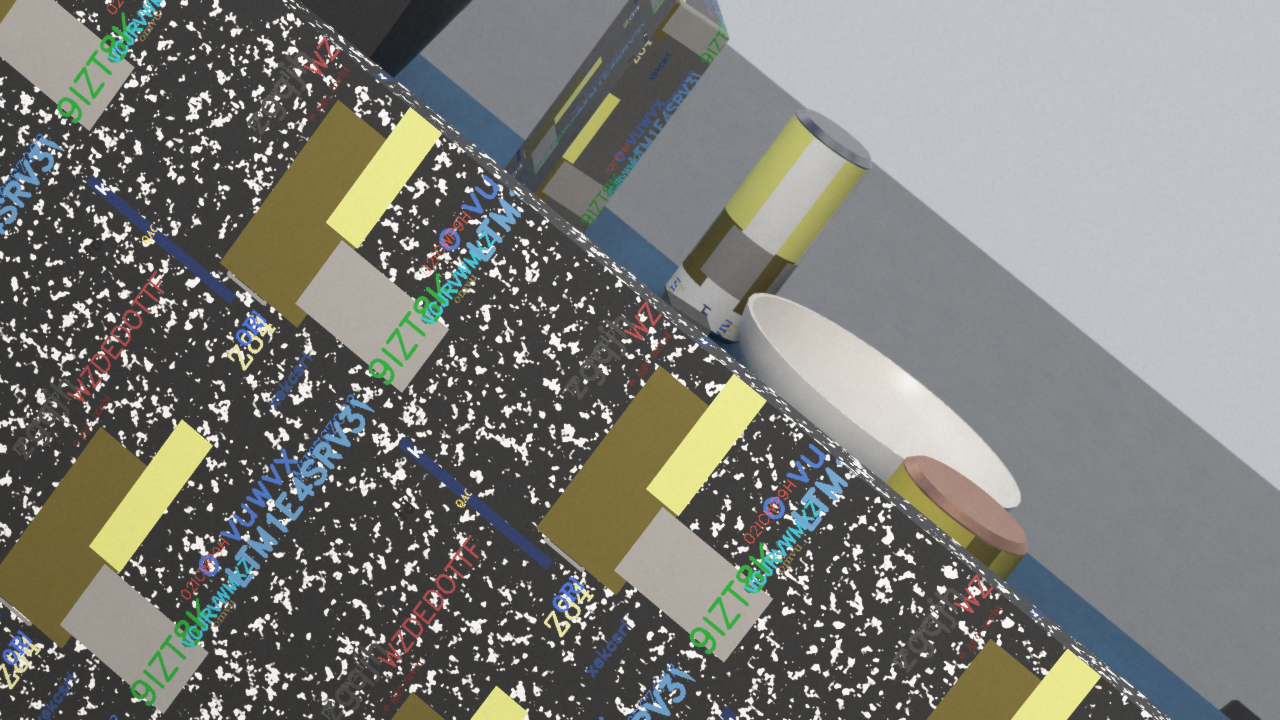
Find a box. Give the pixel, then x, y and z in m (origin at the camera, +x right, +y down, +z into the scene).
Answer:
(618, 104), at (-0.011, -0.134, 2.685)

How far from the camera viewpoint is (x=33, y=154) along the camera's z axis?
2.022 m

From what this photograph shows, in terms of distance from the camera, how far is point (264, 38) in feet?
6.532

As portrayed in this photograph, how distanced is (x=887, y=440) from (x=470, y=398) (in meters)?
0.937

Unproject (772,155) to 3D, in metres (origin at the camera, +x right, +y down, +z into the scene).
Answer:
(0.074, -0.115, 2.875)

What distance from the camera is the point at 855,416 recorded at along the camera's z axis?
9.491ft

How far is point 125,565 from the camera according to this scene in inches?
79.69

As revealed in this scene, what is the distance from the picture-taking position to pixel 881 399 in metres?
2.904

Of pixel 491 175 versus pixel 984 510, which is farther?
pixel 984 510

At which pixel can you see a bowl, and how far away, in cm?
[862,395], 290.1 cm

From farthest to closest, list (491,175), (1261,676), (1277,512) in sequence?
1. (1277,512)
2. (1261,676)
3. (491,175)

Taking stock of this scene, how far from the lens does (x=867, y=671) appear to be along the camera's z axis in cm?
194.0

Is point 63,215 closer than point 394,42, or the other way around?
point 63,215

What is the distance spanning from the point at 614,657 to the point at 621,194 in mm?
4138

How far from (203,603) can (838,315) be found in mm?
4296

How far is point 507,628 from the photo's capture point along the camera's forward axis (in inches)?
77.96

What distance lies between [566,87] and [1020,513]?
330.0 cm

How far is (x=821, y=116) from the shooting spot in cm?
289.3

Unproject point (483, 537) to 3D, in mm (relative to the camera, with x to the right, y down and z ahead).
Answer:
(-60, 69, 1980)
